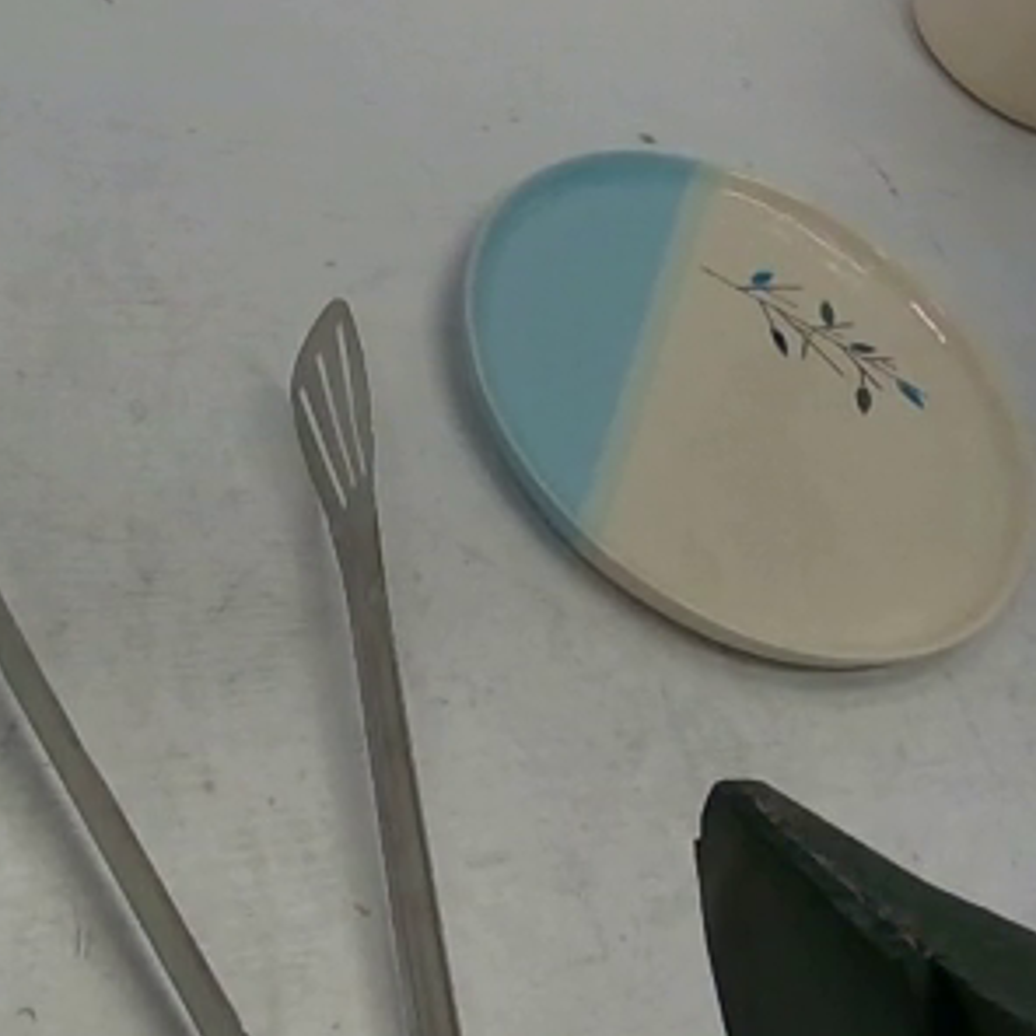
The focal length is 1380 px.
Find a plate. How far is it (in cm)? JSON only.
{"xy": [761, 414], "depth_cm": 45.0}
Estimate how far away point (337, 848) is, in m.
0.336
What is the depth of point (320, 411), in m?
0.403
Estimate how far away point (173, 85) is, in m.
0.452
